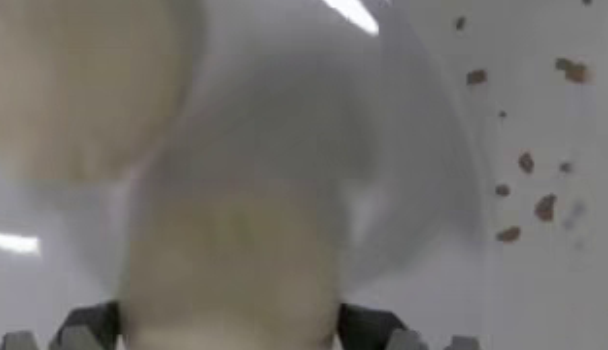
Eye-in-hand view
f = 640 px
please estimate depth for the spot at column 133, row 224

approximately 23.1 cm

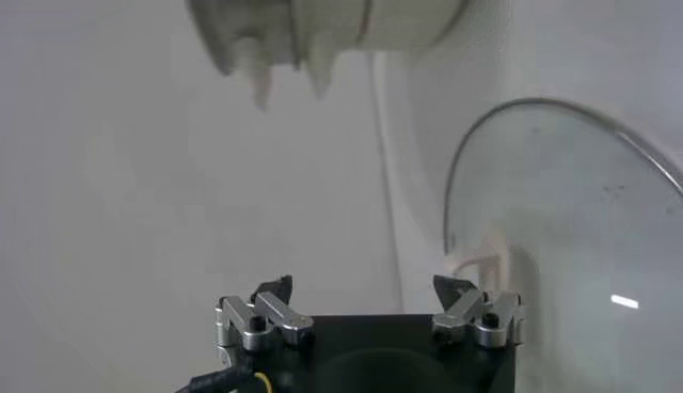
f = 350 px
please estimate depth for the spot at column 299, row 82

approximately 61.8 cm

